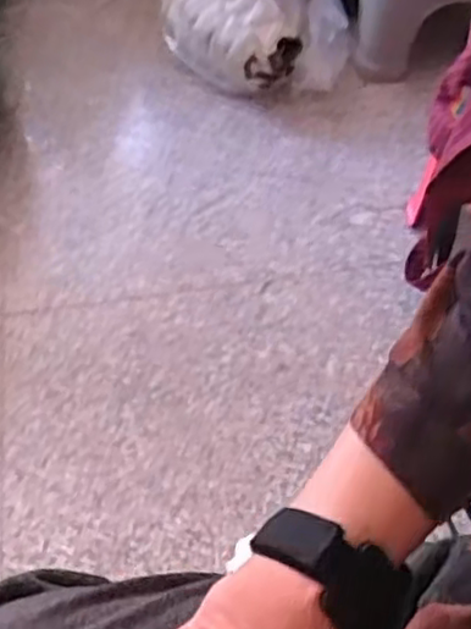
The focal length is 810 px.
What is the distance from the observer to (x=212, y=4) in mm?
1331

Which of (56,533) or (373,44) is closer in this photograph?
(56,533)

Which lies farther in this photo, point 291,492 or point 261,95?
point 261,95

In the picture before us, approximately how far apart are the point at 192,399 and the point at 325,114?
58.3cm

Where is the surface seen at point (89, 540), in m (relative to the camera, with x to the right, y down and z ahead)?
(-0.163, 0.254, 0.905)

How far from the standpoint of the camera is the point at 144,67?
1474 millimetres

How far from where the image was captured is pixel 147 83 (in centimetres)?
145.5

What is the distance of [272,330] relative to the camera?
1098mm

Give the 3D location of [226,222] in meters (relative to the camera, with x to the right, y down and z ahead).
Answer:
(-0.012, -0.134, 1.222)

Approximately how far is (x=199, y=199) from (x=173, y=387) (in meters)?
0.330

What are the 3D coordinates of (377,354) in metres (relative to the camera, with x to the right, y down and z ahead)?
(0.187, 0.054, 1.060)

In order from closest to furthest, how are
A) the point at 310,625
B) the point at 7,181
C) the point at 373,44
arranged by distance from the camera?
the point at 310,625 < the point at 7,181 < the point at 373,44

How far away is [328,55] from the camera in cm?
140.5

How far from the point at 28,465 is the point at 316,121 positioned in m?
0.730

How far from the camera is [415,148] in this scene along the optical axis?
1310 millimetres

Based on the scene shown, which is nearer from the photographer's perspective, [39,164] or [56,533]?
[56,533]

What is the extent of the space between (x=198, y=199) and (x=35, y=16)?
538 millimetres

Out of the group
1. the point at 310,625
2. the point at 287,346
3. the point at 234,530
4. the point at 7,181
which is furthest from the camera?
the point at 7,181

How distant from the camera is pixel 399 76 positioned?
4.737 feet

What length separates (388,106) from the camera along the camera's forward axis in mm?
1379

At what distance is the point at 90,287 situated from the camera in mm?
1178

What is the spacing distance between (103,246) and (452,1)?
0.677 m

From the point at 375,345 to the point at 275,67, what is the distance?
0.533m
